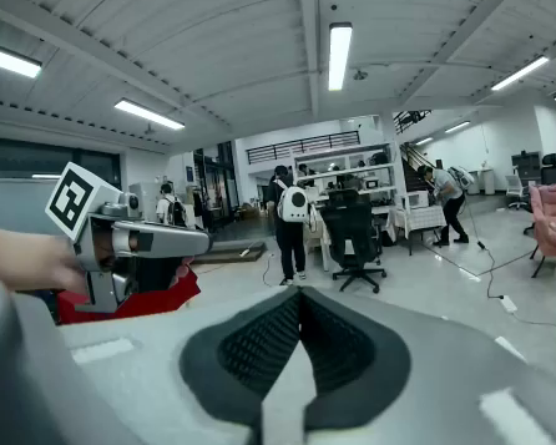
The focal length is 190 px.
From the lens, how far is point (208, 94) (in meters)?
2.43

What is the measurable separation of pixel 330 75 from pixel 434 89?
111.78 inches

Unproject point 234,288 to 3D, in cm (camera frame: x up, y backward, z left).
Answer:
(-93.7, -263.8, 61.1)

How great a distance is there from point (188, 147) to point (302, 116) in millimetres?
2836

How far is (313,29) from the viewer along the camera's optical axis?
3.891ft

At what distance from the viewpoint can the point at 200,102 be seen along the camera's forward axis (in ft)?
8.30

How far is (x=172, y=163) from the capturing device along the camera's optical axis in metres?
4.58

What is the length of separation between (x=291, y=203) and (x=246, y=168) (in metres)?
3.21

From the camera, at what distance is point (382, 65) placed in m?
1.68

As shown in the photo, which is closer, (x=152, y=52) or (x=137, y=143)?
(x=152, y=52)

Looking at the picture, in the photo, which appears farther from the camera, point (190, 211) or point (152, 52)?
point (190, 211)

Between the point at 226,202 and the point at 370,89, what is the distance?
173.95 inches

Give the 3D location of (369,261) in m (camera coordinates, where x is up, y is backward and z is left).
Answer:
(-0.416, -1.798, -0.926)

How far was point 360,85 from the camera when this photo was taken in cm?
257.4

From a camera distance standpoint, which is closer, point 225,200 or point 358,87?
point 358,87

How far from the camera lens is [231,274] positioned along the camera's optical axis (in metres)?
3.18

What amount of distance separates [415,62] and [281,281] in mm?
3655

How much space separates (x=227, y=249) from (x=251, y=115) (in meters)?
2.98

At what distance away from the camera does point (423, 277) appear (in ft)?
5.93

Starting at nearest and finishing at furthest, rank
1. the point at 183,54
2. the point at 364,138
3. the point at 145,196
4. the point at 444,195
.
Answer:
the point at 183,54
the point at 444,195
the point at 145,196
the point at 364,138

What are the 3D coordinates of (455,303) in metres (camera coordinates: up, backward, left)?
(-0.790, -1.224, -1.543)

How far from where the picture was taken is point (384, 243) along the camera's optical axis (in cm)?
306.0

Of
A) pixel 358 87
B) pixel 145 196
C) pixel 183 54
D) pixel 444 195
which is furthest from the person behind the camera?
pixel 145 196
